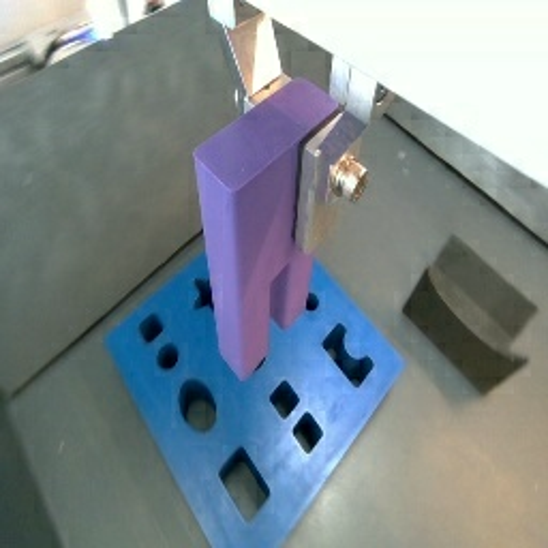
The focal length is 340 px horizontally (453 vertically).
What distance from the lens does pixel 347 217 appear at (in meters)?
0.505

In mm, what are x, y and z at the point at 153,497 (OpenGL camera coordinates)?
(-116, -169, -338)

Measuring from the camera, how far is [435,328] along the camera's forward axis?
408mm

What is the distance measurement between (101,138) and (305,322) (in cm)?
24.7

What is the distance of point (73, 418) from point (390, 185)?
50.1 cm

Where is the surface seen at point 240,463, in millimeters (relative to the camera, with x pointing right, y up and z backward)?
(-28, -147, -350)

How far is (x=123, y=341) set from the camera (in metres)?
0.354

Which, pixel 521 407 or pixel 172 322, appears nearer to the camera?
pixel 172 322

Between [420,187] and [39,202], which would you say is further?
[420,187]

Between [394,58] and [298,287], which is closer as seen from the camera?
[394,58]

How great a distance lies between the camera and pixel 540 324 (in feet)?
1.444

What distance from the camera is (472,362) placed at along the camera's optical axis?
1.271ft

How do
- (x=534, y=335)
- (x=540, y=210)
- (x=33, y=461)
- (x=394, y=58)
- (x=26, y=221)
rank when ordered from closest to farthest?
(x=394, y=58)
(x=26, y=221)
(x=33, y=461)
(x=534, y=335)
(x=540, y=210)

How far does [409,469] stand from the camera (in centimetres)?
35.9

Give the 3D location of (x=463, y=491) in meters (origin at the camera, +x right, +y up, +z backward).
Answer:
(0.208, -0.171, -0.352)

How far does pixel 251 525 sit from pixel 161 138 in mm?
305

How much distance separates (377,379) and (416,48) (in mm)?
315

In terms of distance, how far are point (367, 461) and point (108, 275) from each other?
335 millimetres

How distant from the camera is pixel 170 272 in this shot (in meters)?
0.452

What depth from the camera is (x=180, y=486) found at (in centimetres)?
29.9

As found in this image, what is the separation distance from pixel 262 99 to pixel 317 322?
0.855ft

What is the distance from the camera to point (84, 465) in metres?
0.348

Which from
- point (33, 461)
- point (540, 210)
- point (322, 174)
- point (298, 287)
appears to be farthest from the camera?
point (540, 210)
